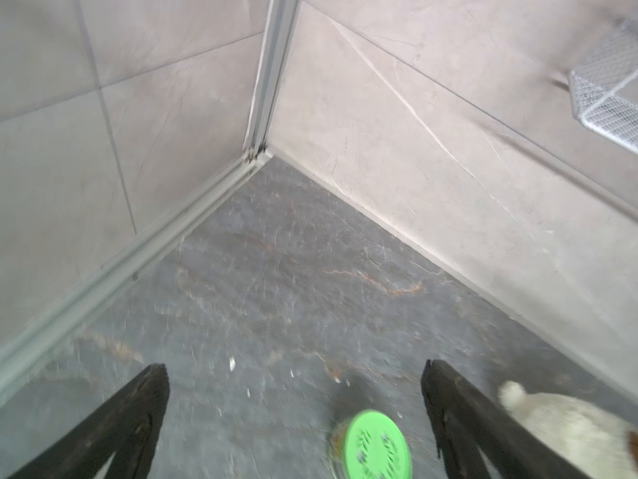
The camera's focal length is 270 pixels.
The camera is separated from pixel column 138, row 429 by 0.08 m.
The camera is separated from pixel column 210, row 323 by 0.31 m.
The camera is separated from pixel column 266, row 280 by 0.36 m.
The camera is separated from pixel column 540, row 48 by 0.32 m.
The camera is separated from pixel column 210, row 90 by 0.34 m.
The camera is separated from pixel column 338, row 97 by 0.43 m.
